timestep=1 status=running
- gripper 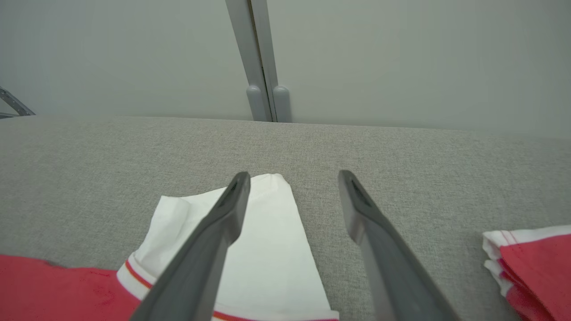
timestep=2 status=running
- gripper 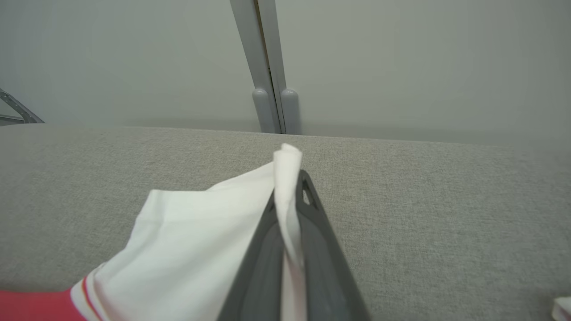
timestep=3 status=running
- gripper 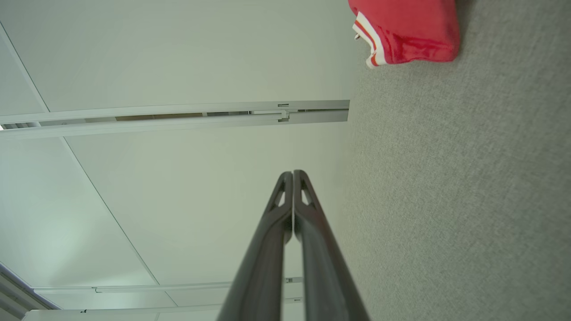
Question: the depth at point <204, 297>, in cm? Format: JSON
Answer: {"estimate_cm": 138.5}

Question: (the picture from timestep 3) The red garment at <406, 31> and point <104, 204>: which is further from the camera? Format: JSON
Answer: {"estimate": "point <104, 204>"}

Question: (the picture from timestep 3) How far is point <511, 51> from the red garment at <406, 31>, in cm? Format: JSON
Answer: {"estimate_cm": 7.0}

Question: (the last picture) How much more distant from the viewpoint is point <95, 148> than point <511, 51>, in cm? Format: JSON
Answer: {"estimate_cm": 66.5}

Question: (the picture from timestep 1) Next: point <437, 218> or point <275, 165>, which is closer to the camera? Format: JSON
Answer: {"estimate": "point <437, 218>"}

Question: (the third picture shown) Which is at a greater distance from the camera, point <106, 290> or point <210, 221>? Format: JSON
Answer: {"estimate": "point <106, 290>"}

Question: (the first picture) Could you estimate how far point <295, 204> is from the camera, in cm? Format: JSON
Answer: {"estimate_cm": 20.7}

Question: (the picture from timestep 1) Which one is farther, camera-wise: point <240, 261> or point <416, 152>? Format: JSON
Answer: {"estimate": "point <416, 152>"}

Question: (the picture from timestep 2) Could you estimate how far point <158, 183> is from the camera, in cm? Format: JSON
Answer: {"estimate_cm": 23.7}

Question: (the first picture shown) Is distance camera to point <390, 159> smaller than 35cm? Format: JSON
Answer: {"estimate": true}

